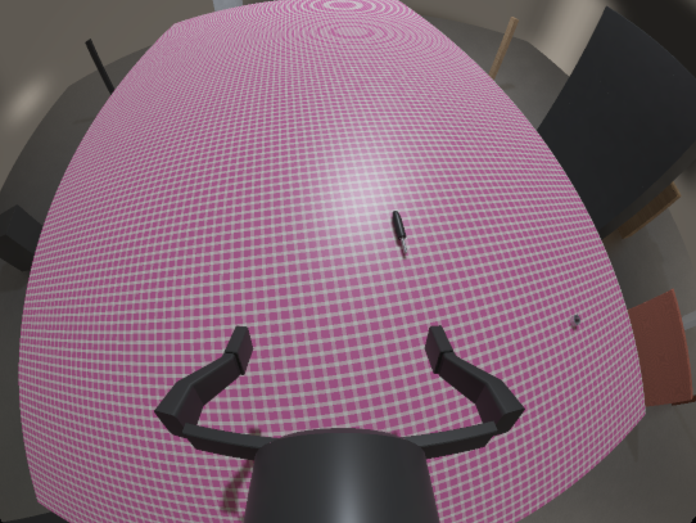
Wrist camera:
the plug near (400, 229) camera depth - 28 cm
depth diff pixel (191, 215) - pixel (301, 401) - 7 cm
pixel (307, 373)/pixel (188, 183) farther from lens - pixel (188, 183)
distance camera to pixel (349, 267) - 27 cm
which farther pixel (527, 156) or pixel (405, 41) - pixel (405, 41)
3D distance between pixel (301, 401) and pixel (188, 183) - 29 cm
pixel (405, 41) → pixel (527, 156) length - 43 cm
